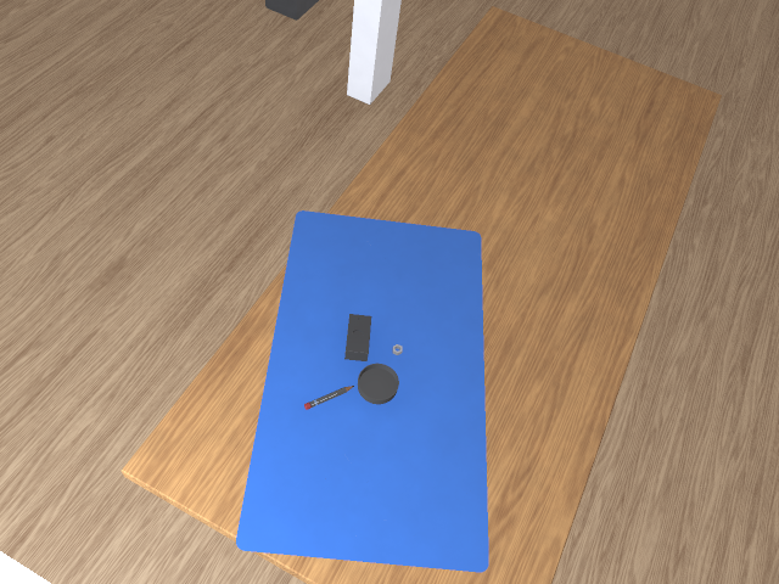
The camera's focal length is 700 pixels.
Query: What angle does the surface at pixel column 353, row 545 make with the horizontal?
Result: 0°
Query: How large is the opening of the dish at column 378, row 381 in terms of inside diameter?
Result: 7 centimetres
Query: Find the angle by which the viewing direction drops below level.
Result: 54°
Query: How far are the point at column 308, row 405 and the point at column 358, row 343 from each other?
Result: 14 centimetres
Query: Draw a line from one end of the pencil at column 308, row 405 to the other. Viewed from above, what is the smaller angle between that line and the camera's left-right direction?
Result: 29°
